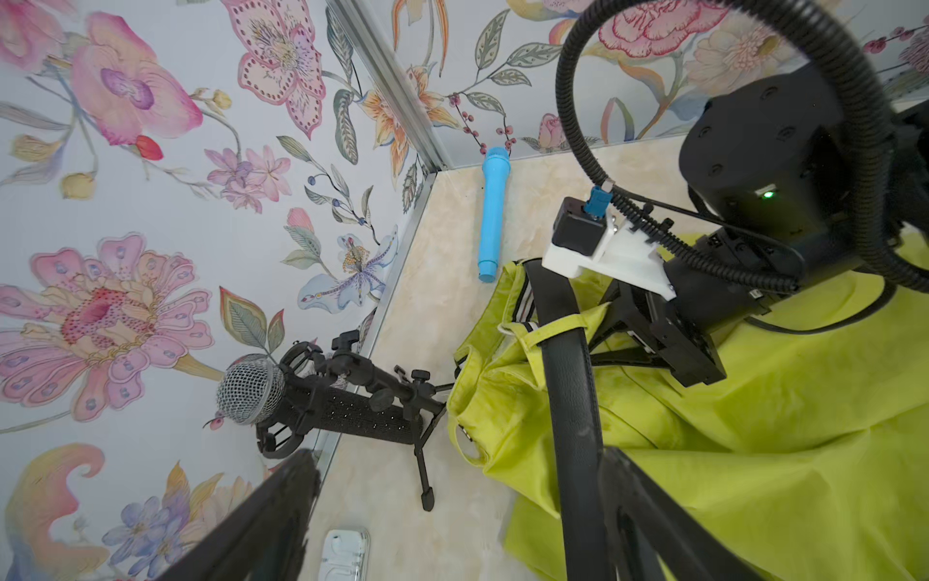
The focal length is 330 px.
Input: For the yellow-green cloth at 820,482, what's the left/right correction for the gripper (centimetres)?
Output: 21.1 cm to the right
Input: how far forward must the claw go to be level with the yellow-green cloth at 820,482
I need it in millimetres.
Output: roughly 58 mm
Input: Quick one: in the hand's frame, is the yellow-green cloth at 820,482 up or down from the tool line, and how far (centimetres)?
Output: 9.5 cm down
